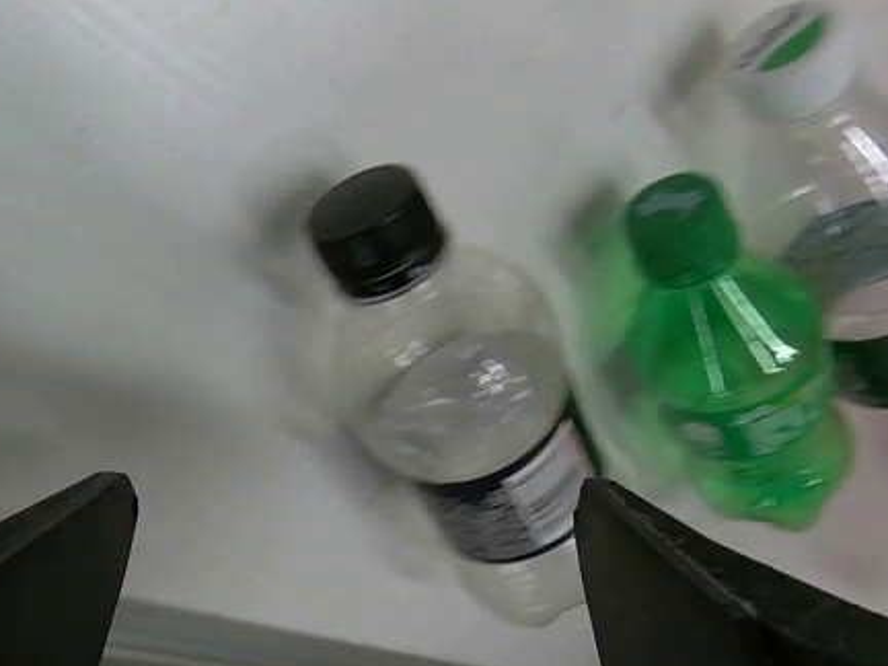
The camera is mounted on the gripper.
Q: Grasp planning: width of the bottle at (x=730, y=354)? Report lengths in inches. Reply in plain English.
A: Looks like 2.2 in.
Q: Camera-to-bottle at (x=730, y=354) range? Report lengths in inches. Reply in plain English.
A: 9.9 in.
